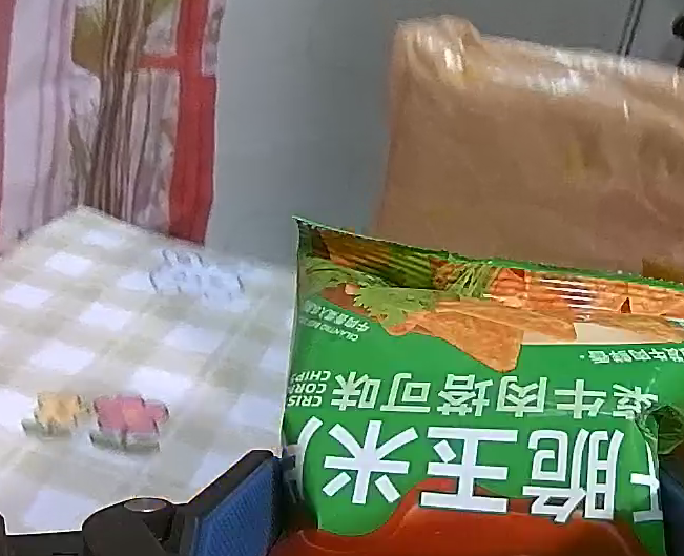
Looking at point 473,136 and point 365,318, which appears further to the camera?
point 473,136

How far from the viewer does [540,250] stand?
0.291 metres

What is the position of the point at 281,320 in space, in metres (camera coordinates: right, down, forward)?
(-0.042, 0.029, 0.545)

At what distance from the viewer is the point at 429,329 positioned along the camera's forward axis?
0.144 meters

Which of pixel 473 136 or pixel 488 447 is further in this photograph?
pixel 473 136

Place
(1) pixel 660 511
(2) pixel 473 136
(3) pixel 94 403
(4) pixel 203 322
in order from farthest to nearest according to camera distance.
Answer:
1. (4) pixel 203 322
2. (3) pixel 94 403
3. (2) pixel 473 136
4. (1) pixel 660 511

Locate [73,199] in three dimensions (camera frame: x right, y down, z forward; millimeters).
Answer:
(-258, -74, 719)

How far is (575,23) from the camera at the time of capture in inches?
63.42

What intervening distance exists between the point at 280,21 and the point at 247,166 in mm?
248

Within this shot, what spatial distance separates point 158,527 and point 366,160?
4.513ft

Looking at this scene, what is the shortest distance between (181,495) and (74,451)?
0.210 feet

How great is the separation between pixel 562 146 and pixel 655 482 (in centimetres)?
17.7

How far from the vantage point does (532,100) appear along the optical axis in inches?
10.75

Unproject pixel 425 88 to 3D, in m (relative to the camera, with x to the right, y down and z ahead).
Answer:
(0.029, -0.069, 0.283)

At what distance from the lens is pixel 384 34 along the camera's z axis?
1.362 metres

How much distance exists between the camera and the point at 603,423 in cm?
12.8

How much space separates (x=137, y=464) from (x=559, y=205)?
0.243 m

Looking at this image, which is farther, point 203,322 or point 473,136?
point 203,322

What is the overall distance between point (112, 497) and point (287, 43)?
1028mm

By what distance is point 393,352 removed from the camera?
141mm

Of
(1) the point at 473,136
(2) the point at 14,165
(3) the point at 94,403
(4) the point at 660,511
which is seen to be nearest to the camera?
(4) the point at 660,511

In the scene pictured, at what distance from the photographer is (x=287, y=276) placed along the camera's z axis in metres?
0.612

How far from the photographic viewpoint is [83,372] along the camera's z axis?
0.452m
